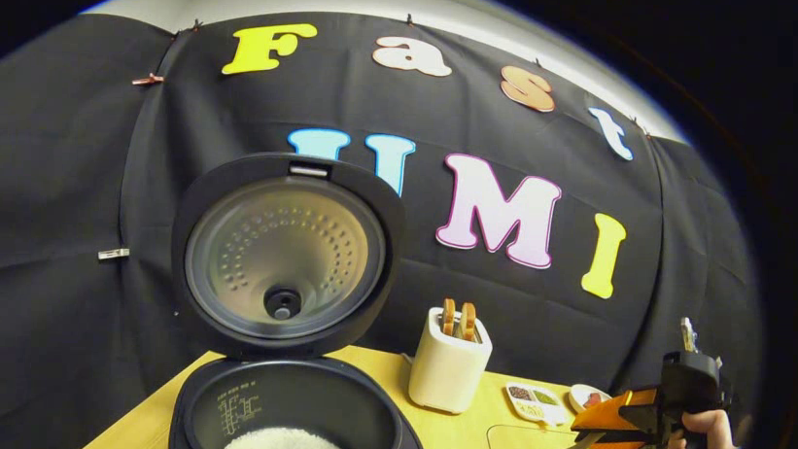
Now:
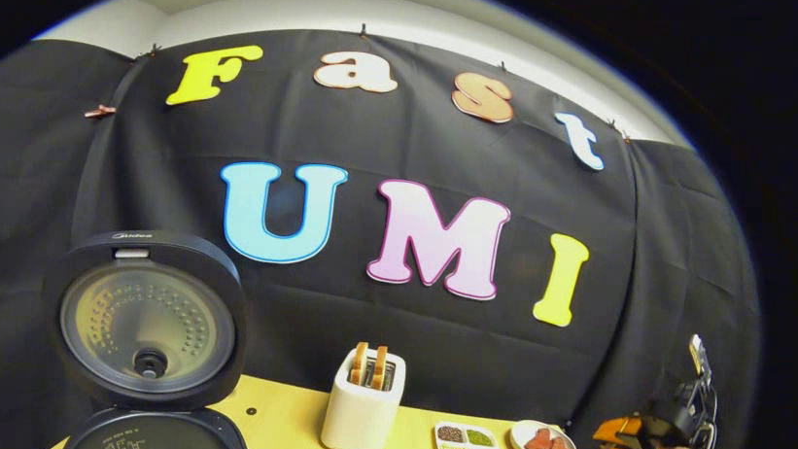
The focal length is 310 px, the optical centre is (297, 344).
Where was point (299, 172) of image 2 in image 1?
[369, 141]
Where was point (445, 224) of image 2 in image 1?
[506, 197]
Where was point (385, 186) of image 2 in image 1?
[451, 158]
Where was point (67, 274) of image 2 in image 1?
[212, 192]
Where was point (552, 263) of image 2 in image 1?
[596, 240]
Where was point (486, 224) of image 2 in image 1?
[541, 200]
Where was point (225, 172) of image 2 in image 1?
[293, 137]
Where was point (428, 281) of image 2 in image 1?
[491, 248]
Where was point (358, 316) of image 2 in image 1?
[426, 279]
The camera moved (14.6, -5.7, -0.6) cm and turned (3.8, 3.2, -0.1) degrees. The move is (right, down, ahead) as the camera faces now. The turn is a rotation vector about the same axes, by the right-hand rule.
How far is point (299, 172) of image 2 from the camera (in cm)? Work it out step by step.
Same point in image 1: (369, 141)
Lens distortion: too large to triangulate
Depth by eye ≈ 68.6 cm
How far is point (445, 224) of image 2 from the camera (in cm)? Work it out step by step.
Same point in image 1: (506, 197)
Lens distortion: too large to triangulate
Depth by eye ≈ 64.8 cm
